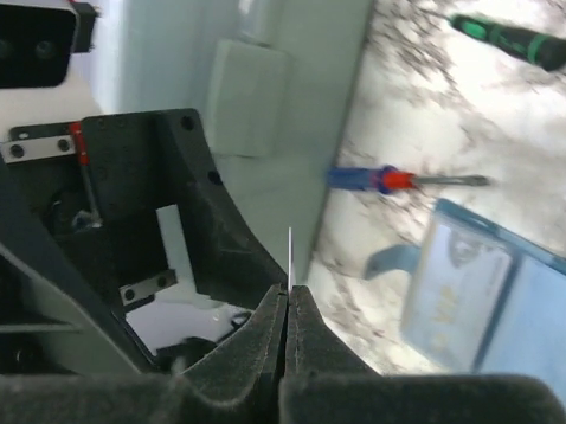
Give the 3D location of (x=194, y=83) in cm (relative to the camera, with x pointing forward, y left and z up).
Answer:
(38.8, 7.1, 10.4)

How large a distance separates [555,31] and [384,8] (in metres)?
0.181

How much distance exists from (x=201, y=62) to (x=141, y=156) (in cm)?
17.0

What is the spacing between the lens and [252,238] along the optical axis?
0.728ft

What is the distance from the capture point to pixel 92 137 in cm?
22.5

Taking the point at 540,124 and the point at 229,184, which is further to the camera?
the point at 229,184

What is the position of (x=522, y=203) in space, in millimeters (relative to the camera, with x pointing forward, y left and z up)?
(264, -141, 5)

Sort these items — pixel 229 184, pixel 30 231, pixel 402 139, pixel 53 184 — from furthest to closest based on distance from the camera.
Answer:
1. pixel 229 184
2. pixel 402 139
3. pixel 53 184
4. pixel 30 231

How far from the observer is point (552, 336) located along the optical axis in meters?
0.230

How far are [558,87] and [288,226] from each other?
0.274 meters

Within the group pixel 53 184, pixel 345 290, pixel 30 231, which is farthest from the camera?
pixel 345 290

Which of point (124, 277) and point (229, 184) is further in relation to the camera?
point (229, 184)

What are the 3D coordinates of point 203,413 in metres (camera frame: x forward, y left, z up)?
(0.041, 0.007, -0.018)

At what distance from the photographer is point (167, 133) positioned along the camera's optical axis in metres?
0.240

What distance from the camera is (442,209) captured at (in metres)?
0.324

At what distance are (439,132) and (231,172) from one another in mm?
174

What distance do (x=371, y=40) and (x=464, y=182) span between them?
7.25 inches

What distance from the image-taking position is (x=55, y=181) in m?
0.225

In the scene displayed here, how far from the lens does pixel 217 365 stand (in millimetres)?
84

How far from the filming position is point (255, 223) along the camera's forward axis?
17.35 inches

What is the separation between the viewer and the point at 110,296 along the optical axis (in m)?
0.225

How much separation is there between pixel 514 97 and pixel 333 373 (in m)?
0.256
